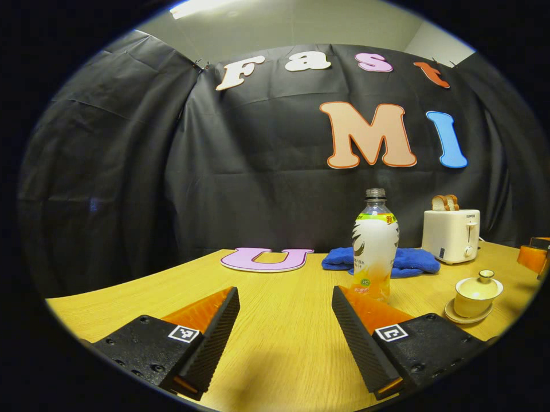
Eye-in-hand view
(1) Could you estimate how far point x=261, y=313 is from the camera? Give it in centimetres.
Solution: 25.1 cm
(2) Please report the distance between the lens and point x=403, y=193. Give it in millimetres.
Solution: 588 mm
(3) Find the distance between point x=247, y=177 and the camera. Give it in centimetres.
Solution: 78.2 cm
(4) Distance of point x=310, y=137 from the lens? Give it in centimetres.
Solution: 70.1 cm
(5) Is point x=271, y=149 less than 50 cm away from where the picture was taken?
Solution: No
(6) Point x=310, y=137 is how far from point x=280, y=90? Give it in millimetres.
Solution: 363 mm
